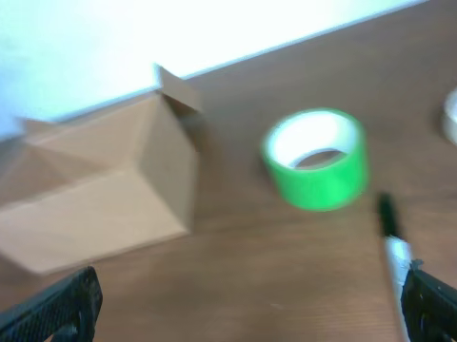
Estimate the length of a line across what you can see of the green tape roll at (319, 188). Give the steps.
Real size ≈ 10.2 cm
Opposite edges: (310, 110), (319, 210)
Size in the image = sqrt((319 - 310)^2 + (210 - 110)^2) = 100 px
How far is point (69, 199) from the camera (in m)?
0.271
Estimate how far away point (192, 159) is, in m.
0.393
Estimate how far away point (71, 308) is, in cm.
8.0
